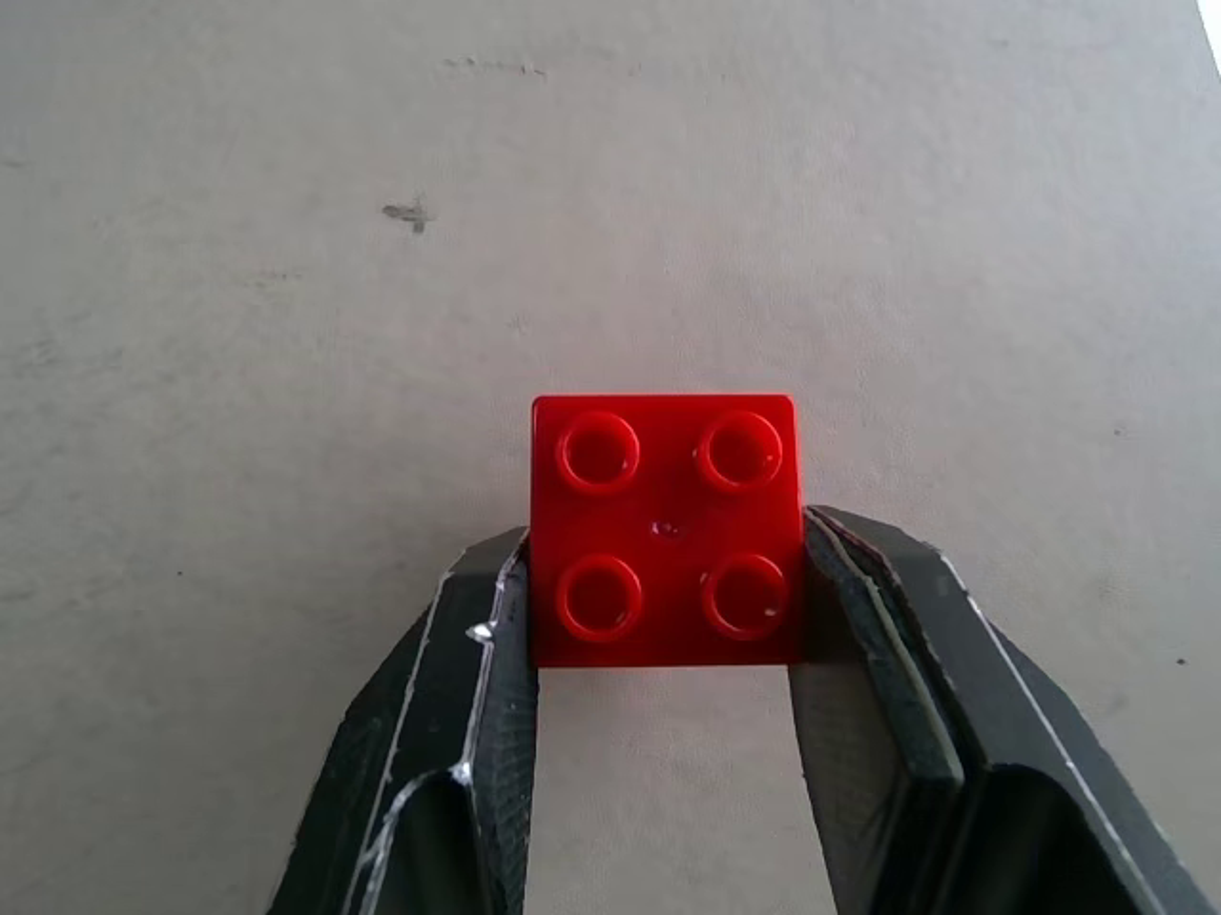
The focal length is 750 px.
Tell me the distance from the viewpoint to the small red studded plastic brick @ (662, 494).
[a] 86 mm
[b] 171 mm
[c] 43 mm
a
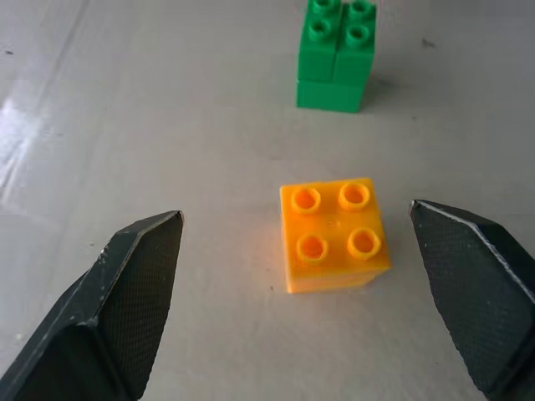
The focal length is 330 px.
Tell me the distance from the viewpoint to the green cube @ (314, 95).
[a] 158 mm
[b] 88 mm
a
